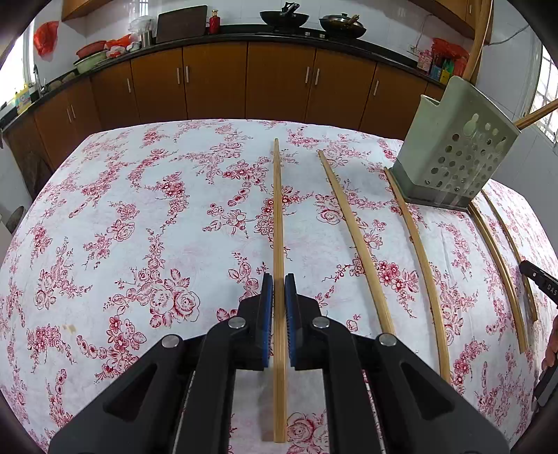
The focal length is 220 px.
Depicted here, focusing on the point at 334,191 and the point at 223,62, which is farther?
the point at 223,62

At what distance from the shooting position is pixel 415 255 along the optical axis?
159 millimetres

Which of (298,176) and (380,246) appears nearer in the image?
(380,246)

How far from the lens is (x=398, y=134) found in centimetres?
130.4

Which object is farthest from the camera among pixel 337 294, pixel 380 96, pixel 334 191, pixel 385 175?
pixel 380 96

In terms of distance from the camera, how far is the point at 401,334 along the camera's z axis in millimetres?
115

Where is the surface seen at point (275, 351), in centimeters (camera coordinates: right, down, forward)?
(-0.2, 6.9, 10.6)

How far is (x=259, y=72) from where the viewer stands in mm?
1006

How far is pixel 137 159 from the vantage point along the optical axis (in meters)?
0.205

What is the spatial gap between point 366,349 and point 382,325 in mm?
65

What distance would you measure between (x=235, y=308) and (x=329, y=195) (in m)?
0.128

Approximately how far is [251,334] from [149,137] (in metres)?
0.281

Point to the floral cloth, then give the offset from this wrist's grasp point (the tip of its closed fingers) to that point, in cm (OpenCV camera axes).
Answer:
(139, 217), offset (-11.7, -4.3, 2.4)

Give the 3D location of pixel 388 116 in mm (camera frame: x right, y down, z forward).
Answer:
(760, -759, 1202)

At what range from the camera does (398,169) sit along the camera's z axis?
0.701 ft

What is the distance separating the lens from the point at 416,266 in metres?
0.151

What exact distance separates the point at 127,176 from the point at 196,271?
0.147 metres

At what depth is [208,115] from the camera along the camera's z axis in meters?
1.205
